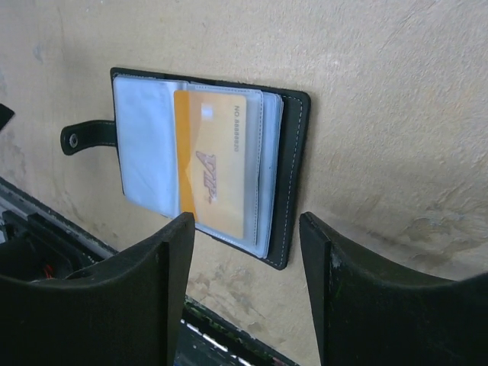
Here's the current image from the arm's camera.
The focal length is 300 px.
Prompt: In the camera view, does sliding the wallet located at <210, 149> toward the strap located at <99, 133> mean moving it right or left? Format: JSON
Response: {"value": "left"}

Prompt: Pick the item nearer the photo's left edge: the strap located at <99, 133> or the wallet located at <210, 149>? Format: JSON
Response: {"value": "the strap"}

